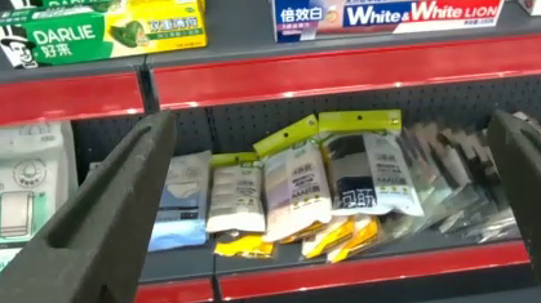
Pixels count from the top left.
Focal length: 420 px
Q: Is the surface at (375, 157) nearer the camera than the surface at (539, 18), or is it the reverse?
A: The surface at (539, 18)
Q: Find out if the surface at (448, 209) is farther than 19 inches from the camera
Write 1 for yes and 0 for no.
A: 1
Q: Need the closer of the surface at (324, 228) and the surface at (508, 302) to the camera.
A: The surface at (324, 228)
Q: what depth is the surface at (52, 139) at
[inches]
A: About 29.2 inches
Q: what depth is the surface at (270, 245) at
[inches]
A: About 28.1 inches
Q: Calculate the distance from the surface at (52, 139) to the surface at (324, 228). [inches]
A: About 19.0 inches
